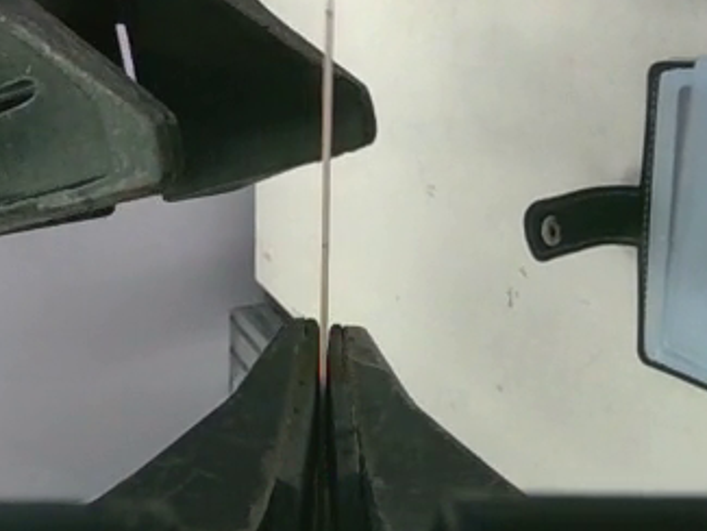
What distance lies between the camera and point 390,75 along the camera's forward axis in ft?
1.658

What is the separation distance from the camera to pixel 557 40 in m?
0.365

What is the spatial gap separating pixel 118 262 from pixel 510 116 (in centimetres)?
45.4

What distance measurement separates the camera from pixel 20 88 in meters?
0.176

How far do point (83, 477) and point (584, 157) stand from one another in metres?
0.597

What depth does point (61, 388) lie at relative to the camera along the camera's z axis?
781mm

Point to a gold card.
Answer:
[327,157]

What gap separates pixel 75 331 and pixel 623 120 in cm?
55.4

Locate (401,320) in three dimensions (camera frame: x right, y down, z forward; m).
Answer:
(0.026, 0.030, 0.519)

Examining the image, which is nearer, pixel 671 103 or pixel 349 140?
pixel 349 140

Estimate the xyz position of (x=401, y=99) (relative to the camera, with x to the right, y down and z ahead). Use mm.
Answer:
(25, -87, 493)

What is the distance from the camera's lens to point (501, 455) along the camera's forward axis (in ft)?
1.431

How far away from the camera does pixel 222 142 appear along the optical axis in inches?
8.84

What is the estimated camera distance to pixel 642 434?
342 mm

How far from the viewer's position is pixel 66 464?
802 mm

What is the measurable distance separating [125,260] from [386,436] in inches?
27.67

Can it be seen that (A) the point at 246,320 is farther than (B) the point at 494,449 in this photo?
Yes

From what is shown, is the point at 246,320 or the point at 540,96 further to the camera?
the point at 246,320
